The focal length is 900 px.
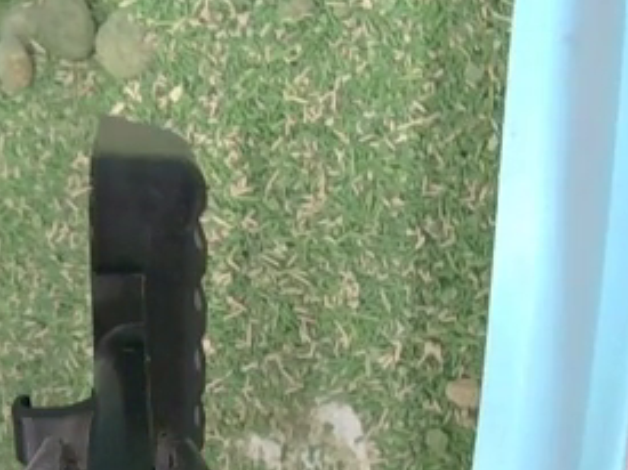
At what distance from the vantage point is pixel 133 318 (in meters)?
0.19

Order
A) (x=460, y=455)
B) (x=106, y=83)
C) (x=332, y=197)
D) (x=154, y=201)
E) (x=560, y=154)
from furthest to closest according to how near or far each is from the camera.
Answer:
(x=106, y=83)
(x=332, y=197)
(x=460, y=455)
(x=560, y=154)
(x=154, y=201)

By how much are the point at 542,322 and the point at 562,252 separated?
2.0cm

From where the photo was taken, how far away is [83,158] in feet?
1.41

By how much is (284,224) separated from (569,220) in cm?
17.2

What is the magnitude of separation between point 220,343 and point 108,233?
0.21 m

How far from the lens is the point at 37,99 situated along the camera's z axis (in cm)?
43.6

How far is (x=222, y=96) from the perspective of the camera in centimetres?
41.0

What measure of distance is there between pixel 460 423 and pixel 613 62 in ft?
0.50

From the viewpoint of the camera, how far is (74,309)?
0.42 meters

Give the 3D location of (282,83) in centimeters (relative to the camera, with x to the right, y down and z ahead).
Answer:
(-1.5, -6.6, 40.4)

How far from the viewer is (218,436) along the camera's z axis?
0.40 meters

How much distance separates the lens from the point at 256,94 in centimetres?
40.5

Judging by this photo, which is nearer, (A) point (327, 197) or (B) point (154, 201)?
(B) point (154, 201)

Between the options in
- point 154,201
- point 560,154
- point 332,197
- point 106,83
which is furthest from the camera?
point 106,83

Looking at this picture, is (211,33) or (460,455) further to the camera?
(211,33)

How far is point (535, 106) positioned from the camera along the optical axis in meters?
0.25

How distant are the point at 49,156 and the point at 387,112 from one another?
0.16m

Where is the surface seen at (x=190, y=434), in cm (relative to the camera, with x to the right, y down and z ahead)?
(-2.5, 4.2, 18.3)

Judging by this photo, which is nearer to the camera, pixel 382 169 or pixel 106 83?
pixel 382 169

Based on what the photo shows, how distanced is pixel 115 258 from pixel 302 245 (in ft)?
0.69

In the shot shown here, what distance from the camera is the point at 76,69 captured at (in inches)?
17.17

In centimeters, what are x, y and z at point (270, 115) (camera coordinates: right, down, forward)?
(-2.0, -5.2, 40.6)
